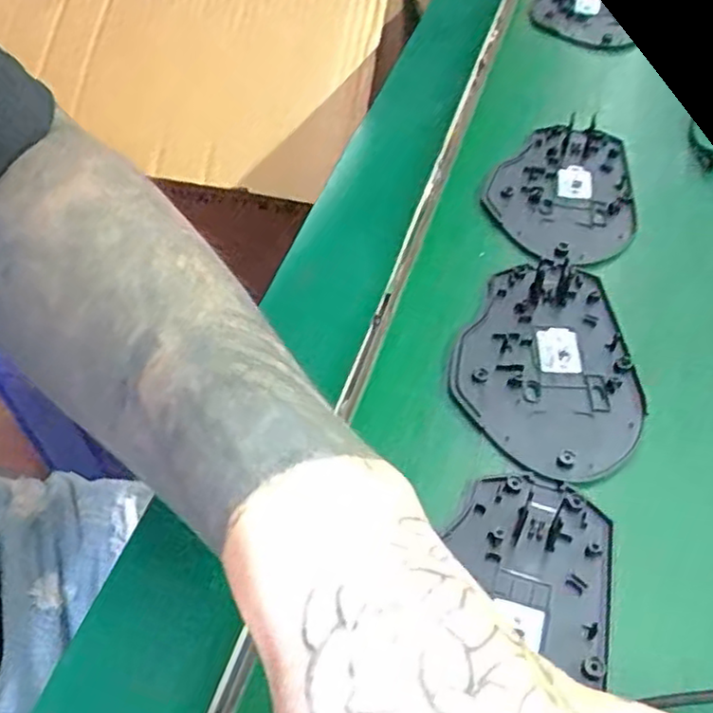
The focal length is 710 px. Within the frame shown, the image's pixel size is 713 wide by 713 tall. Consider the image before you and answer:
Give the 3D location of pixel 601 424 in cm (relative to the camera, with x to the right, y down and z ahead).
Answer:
(9.6, 2.7, 27.7)

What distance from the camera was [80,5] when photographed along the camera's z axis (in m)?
0.596

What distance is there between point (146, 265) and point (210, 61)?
430 millimetres

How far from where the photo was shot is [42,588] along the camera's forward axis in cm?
36.2

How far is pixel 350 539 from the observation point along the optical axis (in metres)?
0.153

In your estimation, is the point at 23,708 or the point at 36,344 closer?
the point at 36,344

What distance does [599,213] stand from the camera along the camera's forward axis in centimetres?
36.4

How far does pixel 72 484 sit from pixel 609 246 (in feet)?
1.105

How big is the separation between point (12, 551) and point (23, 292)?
0.202 meters

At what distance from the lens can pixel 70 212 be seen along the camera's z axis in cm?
23.0

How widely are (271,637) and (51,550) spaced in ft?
0.921

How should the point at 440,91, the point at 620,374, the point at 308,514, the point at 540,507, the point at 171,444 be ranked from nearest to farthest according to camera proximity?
the point at 308,514, the point at 171,444, the point at 540,507, the point at 620,374, the point at 440,91

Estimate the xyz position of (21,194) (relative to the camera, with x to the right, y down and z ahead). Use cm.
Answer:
(-11.2, -5.4, 23.6)

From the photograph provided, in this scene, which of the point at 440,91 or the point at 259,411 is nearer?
the point at 259,411

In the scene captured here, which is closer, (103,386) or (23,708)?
(103,386)

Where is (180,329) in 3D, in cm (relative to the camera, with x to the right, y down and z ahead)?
(-5.0, -0.8, 20.1)

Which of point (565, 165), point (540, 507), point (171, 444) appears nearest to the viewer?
point (171, 444)

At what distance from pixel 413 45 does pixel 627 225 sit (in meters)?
0.203

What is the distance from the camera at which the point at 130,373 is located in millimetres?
196

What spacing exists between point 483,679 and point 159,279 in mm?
142

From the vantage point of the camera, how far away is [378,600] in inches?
5.70

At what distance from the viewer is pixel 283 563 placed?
0.149m

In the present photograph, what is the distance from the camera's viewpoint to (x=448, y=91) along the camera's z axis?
1.523ft
